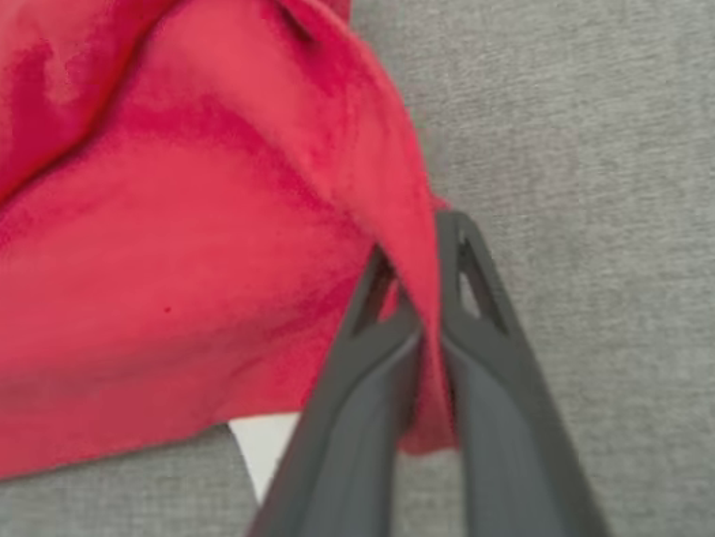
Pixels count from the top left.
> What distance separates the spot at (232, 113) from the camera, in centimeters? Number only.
16.1
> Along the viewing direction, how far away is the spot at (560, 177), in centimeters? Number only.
14.9
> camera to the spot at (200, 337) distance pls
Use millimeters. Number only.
154
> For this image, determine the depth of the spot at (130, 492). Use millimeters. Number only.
163
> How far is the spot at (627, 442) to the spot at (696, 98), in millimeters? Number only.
77
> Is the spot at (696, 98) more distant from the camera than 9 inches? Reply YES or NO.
NO
